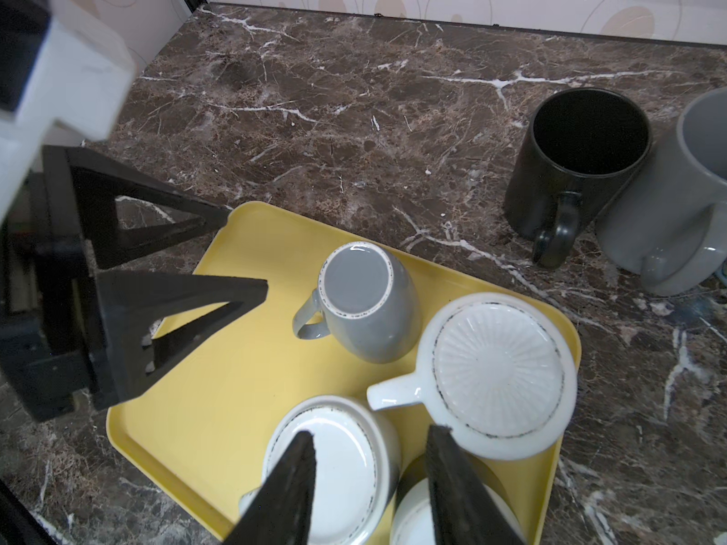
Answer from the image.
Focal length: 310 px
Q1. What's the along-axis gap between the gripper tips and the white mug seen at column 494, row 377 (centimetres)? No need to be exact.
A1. 7 centimetres.

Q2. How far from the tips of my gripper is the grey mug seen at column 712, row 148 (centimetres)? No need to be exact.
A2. 31 centimetres.

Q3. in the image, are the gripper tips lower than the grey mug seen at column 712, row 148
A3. Yes.

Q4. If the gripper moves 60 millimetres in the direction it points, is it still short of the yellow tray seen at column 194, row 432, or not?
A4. Yes.

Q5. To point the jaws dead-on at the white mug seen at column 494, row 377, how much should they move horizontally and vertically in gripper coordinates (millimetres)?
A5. 74 millimetres right / 46 millimetres down.

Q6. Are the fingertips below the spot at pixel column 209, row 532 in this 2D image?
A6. No.

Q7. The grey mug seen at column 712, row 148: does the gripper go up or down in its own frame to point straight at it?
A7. Up.

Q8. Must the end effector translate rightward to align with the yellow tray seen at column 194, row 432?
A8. No.

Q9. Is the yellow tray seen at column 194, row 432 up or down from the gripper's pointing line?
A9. Down.

